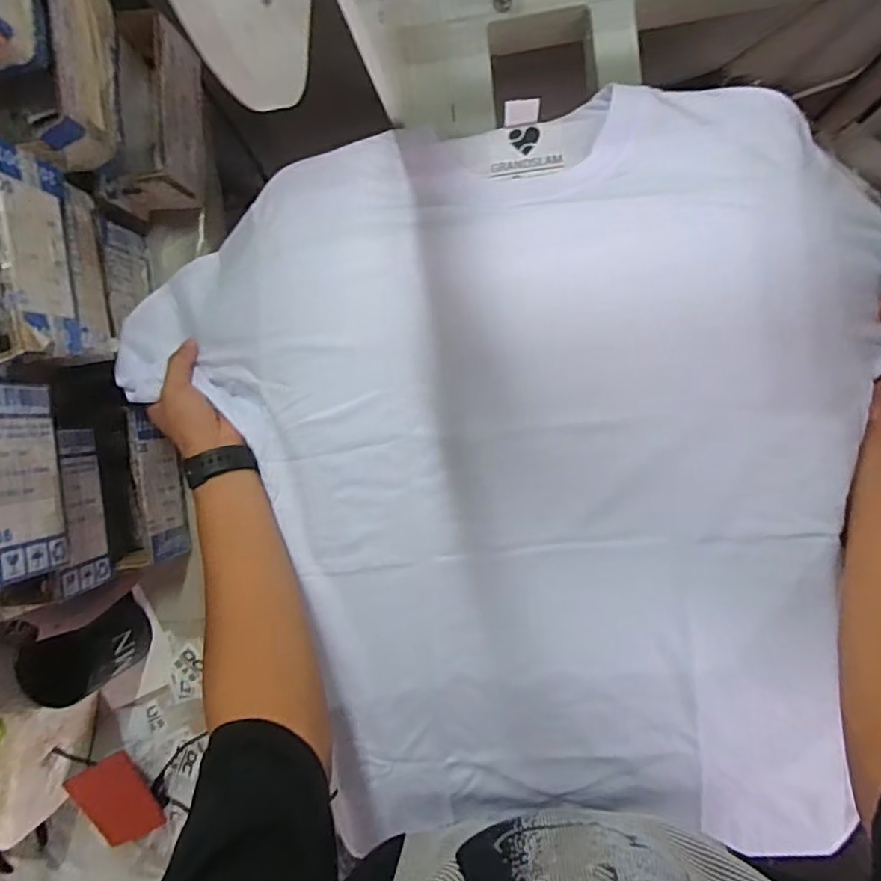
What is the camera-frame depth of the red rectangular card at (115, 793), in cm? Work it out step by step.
Edge pixels: (91, 765), (141, 839)
Real span across the view ≈ 9.8 cm
Span in the image = √((141 - 91)² + (839 - 765)²) = 89 px
Focal length ≈ 590 px
Depth = focal length · real span / span in the image = 590 · 9.8 / 89 = 65.0 cm
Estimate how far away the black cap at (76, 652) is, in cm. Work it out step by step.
Edge pixels: (18, 687), (150, 623)
Real span across the view ≈ 15.2 cm
Span in the image = √((150 - 18)² + (687 - 623)²) = 147 px
Depth = focal length · real span / span in the image = 590 · 15.2 / 147 = 61.0 cm
